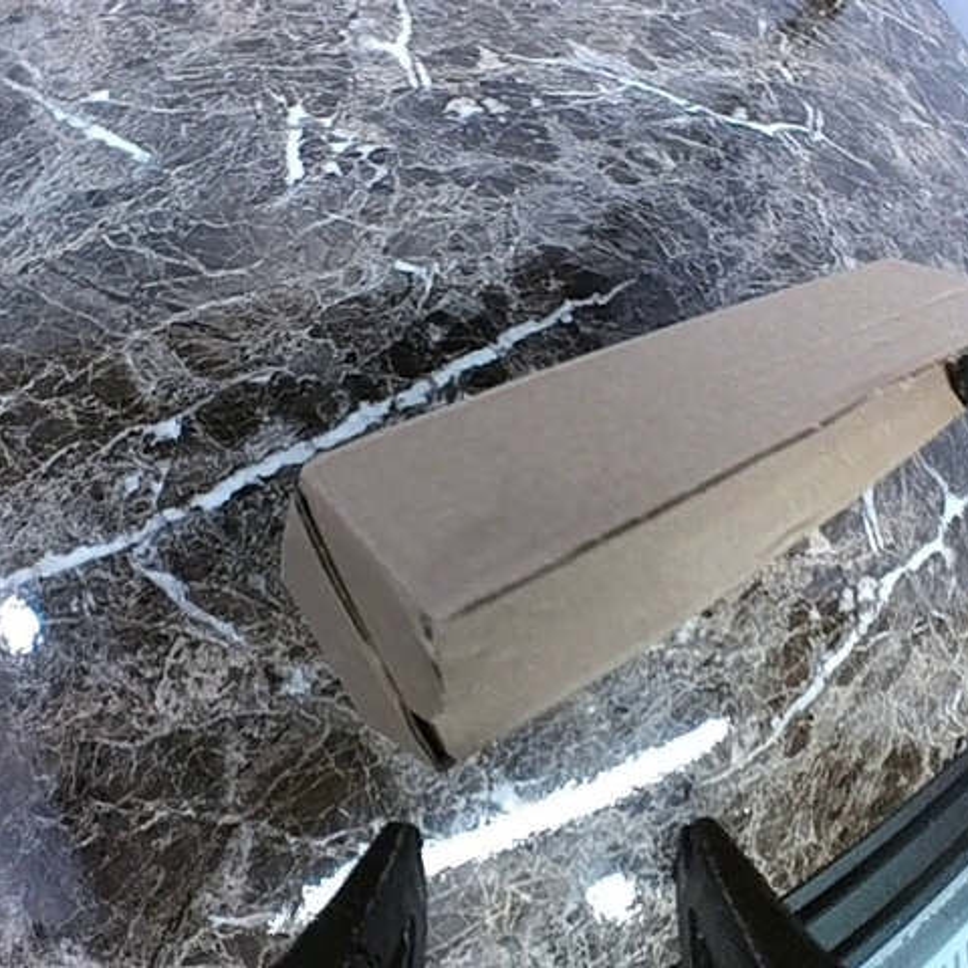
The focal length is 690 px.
In your own frame, how far and which ways do you need to move to touch the cardboard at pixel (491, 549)? In centimeters, please. A rough figure will do. Just the number. Positive means left and down and forward.
(+1, -4, +2)
